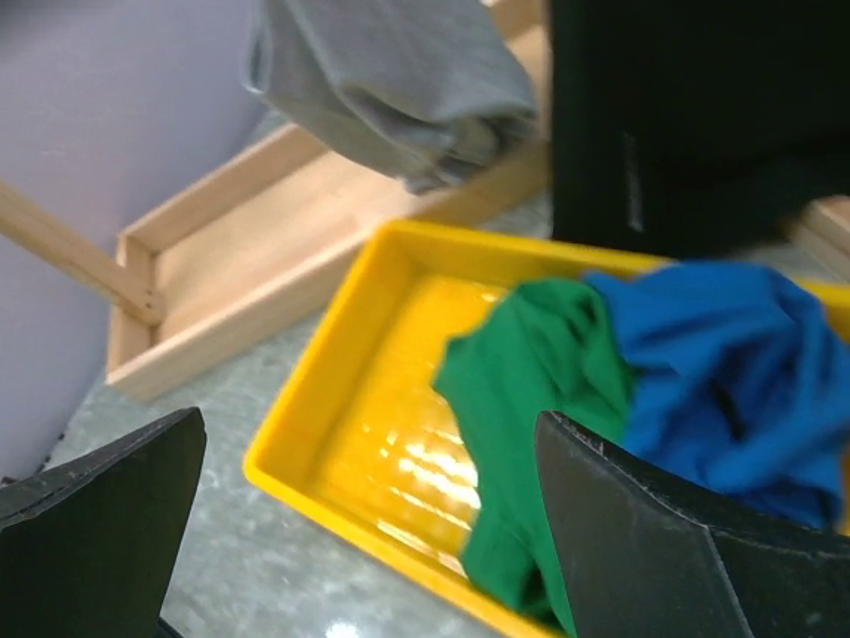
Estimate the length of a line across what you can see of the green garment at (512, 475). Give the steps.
Real size: about 19.0 cm
Opposite edges: (485, 591), (559, 279)
Apparent size = sqrt((559 - 485)^2 + (591 - 279)^2) = 321 px
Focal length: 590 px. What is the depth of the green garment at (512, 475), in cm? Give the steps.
Depth = focal length * real size / apparent size = 590 * 19.0 / 321 = 34.9 cm
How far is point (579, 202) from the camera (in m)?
0.370
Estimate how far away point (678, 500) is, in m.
0.087
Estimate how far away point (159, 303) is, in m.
0.690
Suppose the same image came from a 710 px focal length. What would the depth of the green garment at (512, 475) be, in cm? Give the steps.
Depth = focal length * real size / apparent size = 710 * 19.0 / 321 = 42.0 cm
